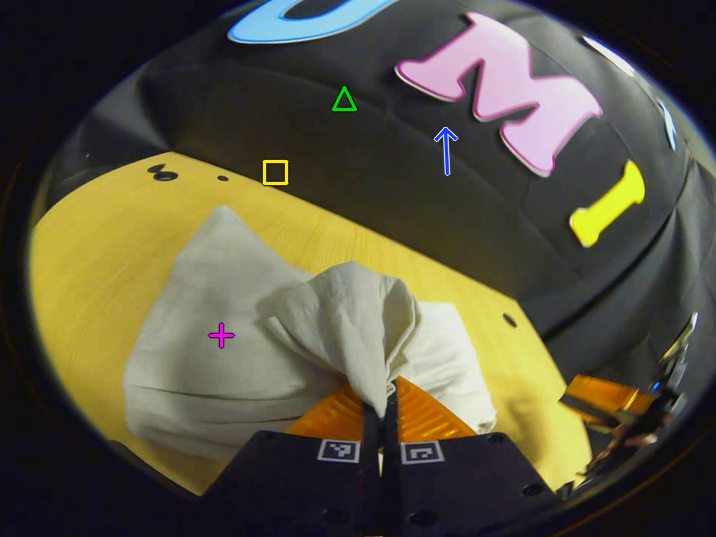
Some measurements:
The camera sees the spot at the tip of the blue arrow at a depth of 9.5 in.
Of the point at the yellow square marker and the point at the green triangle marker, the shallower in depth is the point at the green triangle marker.
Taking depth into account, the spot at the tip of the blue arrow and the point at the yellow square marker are 10.5 in apart.
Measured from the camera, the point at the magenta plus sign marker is 5.1 in away.
